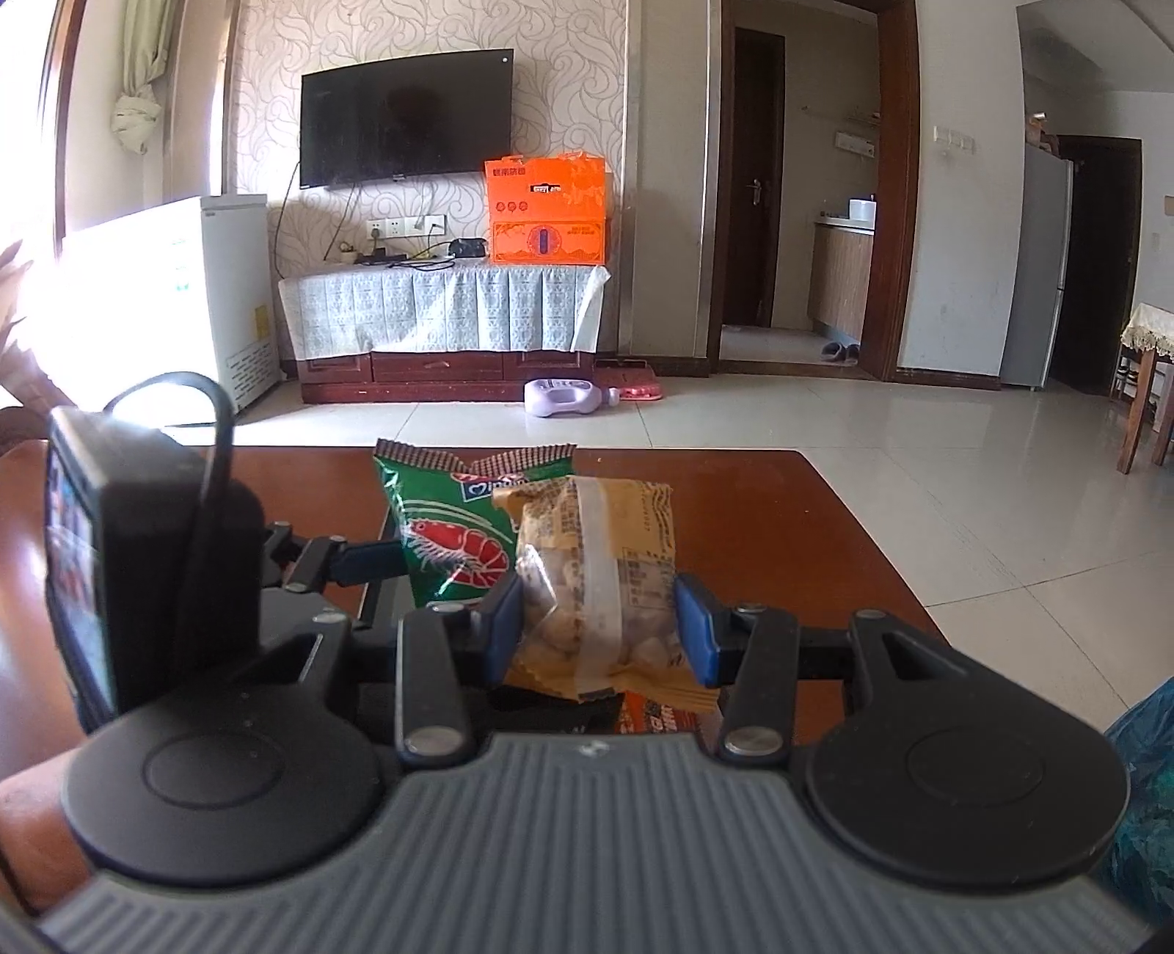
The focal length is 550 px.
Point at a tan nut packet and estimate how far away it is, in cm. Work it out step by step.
Position in the image: (596, 544)
Endpoints: (595, 478), (612, 690)
Apparent size = √((612 - 595)² + (690 - 478)²) = 213 px
Real size ≈ 5.5 cm
Depth = focal length × real size / apparent size = 550 × 5.5 / 213 = 14.2 cm
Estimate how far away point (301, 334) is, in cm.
191.6
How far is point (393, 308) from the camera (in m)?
1.889
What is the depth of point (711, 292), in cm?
232.1
